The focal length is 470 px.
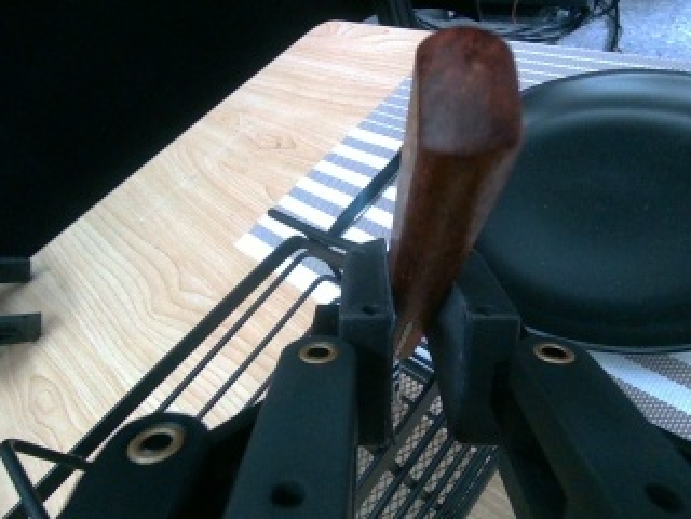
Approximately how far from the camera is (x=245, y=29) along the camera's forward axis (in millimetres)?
1249

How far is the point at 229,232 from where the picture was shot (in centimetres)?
39.0

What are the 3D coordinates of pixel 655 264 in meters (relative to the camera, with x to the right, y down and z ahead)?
(0.162, 0.003, 0.238)

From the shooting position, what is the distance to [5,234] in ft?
3.451

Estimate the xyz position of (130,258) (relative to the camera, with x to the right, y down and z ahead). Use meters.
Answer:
(-0.187, -0.001, 0.416)

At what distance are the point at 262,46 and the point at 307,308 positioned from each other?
3.904 feet

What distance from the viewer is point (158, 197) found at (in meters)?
0.462

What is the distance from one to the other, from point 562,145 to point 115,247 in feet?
1.250

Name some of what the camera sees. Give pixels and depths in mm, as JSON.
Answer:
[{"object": "brown wooden utensil handle", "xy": [450, 161], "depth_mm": 53}]

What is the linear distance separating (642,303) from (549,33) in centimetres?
144.6

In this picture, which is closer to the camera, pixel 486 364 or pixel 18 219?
pixel 486 364

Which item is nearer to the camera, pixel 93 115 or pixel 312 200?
pixel 312 200

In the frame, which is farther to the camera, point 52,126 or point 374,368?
point 52,126

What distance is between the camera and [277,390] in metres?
0.064

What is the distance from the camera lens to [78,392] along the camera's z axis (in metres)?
0.338

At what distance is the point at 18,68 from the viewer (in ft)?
3.148

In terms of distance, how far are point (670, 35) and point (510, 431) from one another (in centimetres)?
158.5

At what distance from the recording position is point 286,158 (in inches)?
16.81
